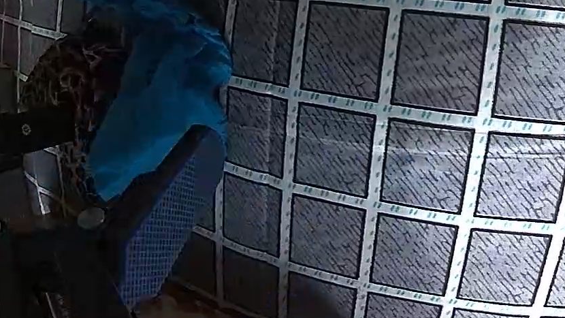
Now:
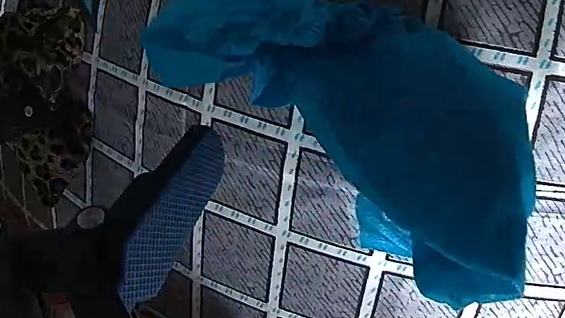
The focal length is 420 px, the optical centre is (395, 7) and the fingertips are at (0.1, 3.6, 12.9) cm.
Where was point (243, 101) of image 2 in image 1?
[330, 82]
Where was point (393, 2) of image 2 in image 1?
out of view
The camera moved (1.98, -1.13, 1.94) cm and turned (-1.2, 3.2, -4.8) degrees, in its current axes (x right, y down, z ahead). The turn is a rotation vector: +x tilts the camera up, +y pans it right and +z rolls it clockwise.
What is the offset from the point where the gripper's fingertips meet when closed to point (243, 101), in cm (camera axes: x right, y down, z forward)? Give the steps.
Same point in image 1: (330, 82)
Lens distortion: too large to triangulate
Depth ~ 15.4 cm
Right of the camera ~ -5.9 cm
Down from the camera ~ 3.7 cm
From the fingertips = (right, down, depth) - fingertips = (-5.9, 3.7, 15.4) - (0.1, 3.6, 12.9) = (-6.0, 0.1, 2.5) cm
Is that point where the fingertips would close? no
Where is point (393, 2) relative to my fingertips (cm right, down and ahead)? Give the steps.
Same point in image 1: out of view, so can't triangulate
Depth ~ 14.6 cm
Right of the camera = (x - centre x) * depth / focal length = (393 - 395) * 14.6 / 420 = -0.1 cm
Down from the camera = (y - centre y) * depth / focal length = (2 - 7) * 14.6 / 420 = -0.2 cm
From the fingertips = (right, down, depth) - fingertips = (-0.1, -0.2, 14.6) - (0.1, 3.6, 12.9) = (-0.2, -3.8, 1.7) cm
Is that point where the fingertips would close? no
